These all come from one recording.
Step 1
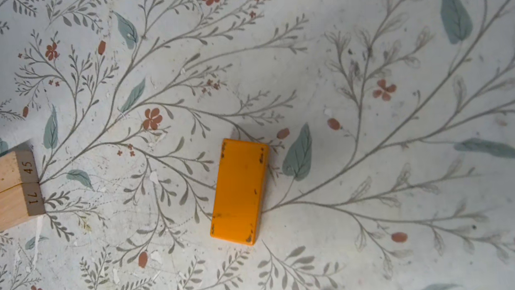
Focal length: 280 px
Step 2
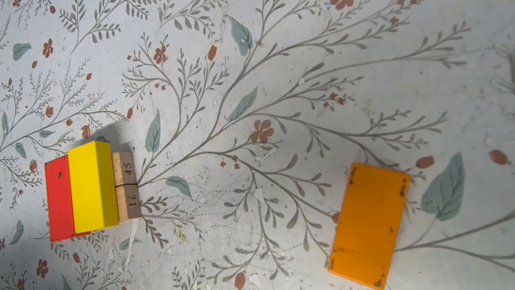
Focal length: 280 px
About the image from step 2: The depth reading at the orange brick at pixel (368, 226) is 5.7 in.
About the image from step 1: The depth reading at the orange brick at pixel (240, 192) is 6.7 in.
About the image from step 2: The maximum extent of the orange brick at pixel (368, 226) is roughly 2.3 in.
